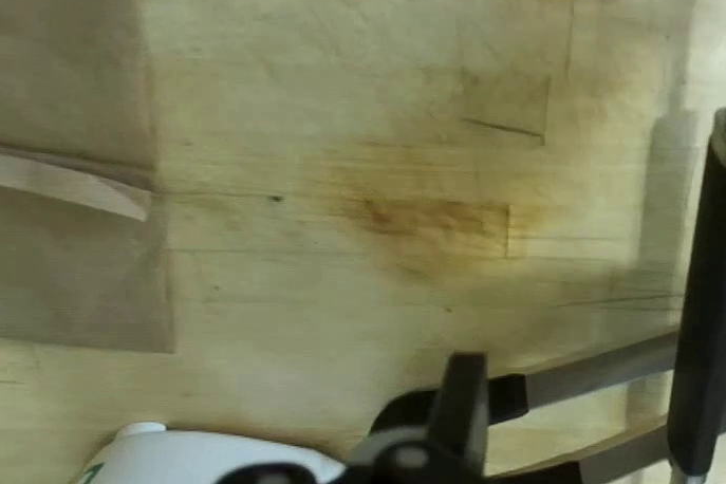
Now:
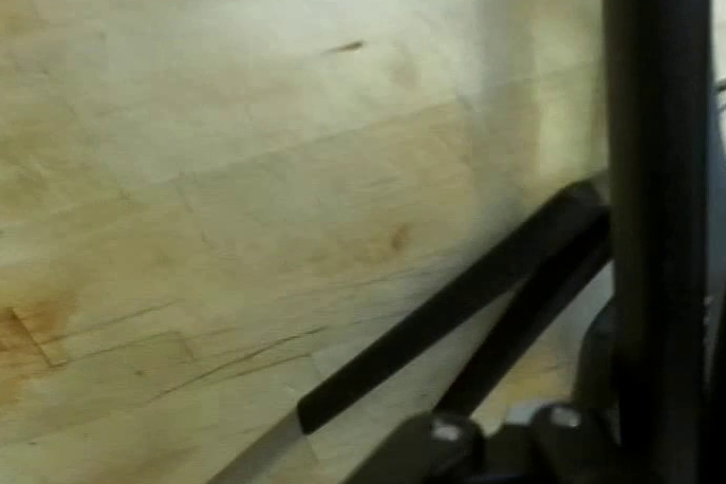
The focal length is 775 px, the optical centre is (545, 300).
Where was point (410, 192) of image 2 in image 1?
out of view
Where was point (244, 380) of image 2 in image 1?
[632, 314]
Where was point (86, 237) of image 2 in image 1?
[603, 170]
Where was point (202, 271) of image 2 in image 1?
[666, 223]
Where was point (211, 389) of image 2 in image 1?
[605, 313]
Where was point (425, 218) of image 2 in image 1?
out of view
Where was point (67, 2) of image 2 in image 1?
out of view
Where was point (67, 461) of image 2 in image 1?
[462, 331]
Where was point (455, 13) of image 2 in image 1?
out of view
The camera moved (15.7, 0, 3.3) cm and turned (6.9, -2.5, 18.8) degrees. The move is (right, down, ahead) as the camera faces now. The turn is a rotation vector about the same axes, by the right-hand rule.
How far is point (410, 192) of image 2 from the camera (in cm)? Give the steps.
Same point in image 1: out of view, so can't triangulate
Estimated depth ≈ 24.6 cm
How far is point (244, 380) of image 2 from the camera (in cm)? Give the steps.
Same point in image 1: (632, 314)
Lens distortion: small
With the camera's turn undone = (632, 314) rotated by (-6.9, 2.5, -18.8) degrees = (682, 372)
Shift in x = 682 - 244 = 438 px
Pixels from centre = 682 - 545 = 137 px
Depth = (focal length × move right - pixels from centre × move ahead) / shift = (775 × 15.7 - 137 × 3.3) / 438 = (12167.5 - 452.1) / 438 = 11715.4 / 438 = 26.7 cm
